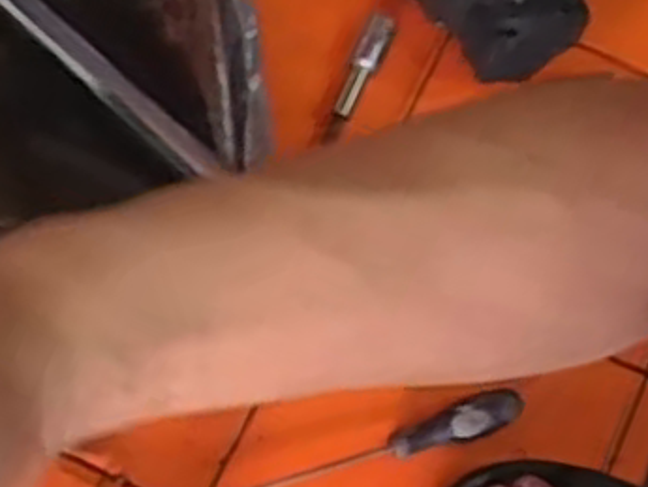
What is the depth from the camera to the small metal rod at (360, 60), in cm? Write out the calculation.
Opposite edges: (388, 14), (335, 121)
Real size across the line of sight ≈ 7.8 cm
Size in pixels = √((388 - 335)² + (121 - 14)²) = 119 px
Focal length ≈ 1180 px
Distance = focal length · real size / size in pixels = 1180 · 7.8 / 119 = 77.3 cm
